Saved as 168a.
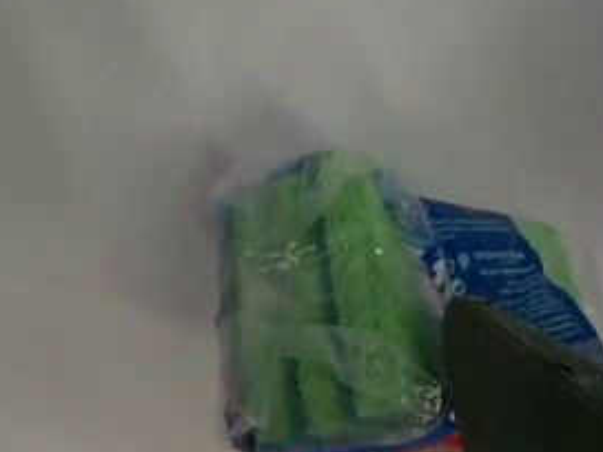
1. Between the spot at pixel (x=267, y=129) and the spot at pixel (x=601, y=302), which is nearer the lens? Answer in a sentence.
The spot at pixel (x=267, y=129) is in front.
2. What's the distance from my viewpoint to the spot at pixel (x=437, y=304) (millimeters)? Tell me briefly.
Looks like 221 millimetres.
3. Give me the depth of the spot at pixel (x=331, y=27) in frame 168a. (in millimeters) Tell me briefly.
About 269 millimetres from the camera.
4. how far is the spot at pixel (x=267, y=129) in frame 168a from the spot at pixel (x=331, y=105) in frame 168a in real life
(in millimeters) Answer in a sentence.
They're about 24 millimetres apart.
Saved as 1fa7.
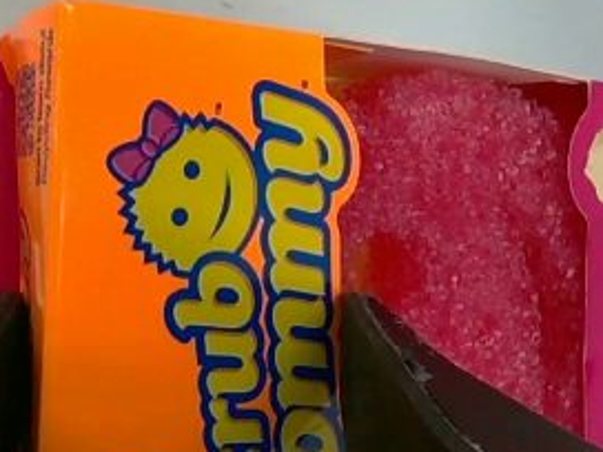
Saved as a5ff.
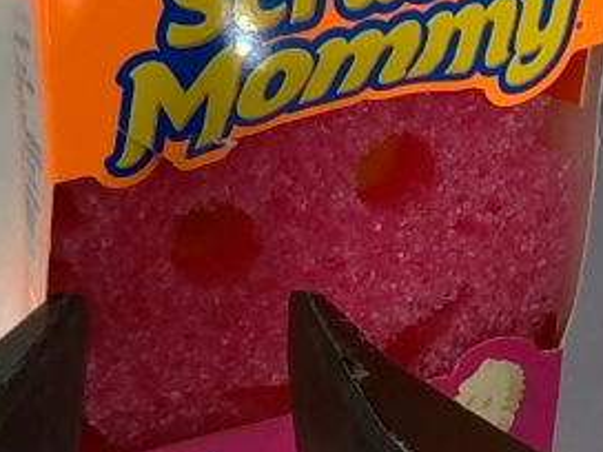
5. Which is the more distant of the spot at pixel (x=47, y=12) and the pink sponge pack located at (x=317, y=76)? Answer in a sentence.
The more distant is the pink sponge pack located at (x=317, y=76).
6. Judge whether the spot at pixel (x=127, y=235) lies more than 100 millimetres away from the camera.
Yes.
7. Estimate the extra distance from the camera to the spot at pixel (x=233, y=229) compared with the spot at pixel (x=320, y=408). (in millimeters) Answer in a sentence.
I'd say 31 millimetres.
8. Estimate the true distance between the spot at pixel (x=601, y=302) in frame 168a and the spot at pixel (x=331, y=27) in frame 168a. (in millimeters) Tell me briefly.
Around 229 millimetres, point to point.
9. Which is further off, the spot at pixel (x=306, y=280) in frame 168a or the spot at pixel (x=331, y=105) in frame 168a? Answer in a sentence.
The more distant is the spot at pixel (x=331, y=105) in frame 168a.
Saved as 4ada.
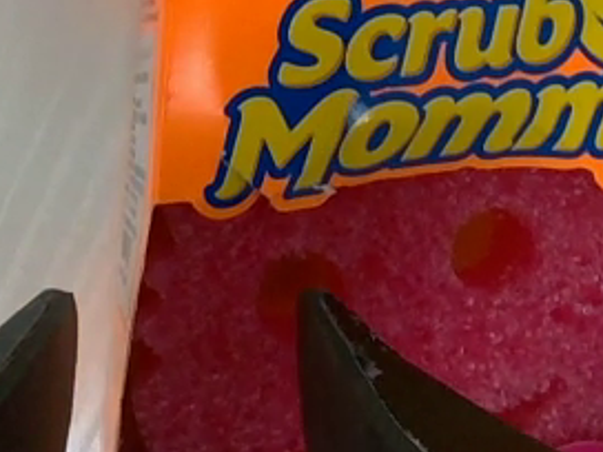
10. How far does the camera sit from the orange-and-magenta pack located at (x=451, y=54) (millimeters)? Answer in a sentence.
That's 137 millimetres.
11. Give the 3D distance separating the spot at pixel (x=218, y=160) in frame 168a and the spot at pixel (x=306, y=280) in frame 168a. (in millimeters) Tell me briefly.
Around 63 millimetres.
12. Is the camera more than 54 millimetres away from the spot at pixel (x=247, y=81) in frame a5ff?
Yes.
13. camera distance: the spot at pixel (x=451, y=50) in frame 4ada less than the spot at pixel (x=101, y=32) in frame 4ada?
Yes.
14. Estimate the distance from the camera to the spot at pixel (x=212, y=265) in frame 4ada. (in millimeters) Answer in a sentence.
I'd estimate 138 millimetres.
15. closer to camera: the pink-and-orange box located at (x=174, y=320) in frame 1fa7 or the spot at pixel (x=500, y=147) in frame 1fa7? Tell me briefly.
Going with the pink-and-orange box located at (x=174, y=320) in frame 1fa7.
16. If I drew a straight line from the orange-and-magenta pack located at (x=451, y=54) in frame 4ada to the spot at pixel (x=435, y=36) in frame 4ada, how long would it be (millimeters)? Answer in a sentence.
I get 4 millimetres.
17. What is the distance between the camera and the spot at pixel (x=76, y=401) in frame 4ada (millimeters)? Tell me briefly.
Maybe 186 millimetres.
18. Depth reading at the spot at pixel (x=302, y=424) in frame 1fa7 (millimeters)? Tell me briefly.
Maybe 137 millimetres.
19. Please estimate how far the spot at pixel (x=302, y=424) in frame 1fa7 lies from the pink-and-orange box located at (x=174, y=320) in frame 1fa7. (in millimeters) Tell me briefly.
Estimated: 28 millimetres.
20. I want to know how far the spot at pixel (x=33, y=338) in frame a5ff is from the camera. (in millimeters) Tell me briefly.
About 114 millimetres.
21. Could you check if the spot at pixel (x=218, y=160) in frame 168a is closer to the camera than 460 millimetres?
Yes.
